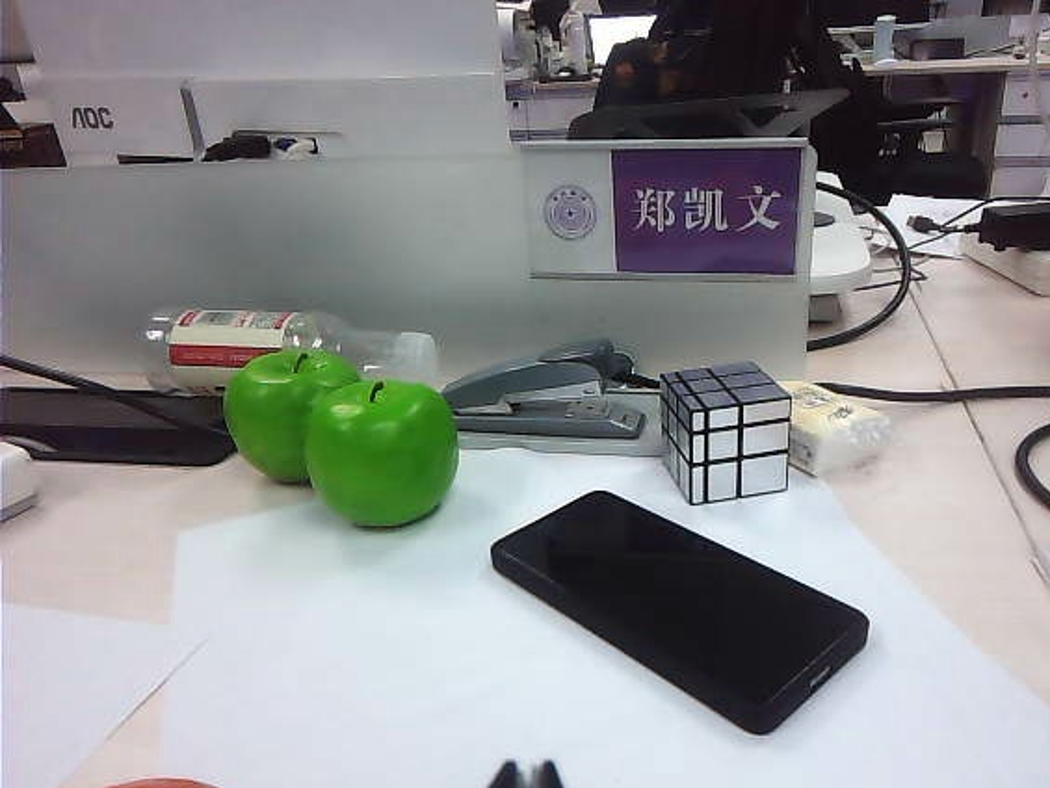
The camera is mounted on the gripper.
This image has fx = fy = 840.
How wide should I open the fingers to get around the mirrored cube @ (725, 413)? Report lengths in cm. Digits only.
7.0

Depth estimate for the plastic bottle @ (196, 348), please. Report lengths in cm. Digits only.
59.6

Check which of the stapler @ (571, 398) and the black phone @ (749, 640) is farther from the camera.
stapler

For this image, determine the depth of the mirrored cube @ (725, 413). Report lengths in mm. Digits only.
446

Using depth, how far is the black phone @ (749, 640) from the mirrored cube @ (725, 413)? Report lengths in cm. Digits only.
13.9

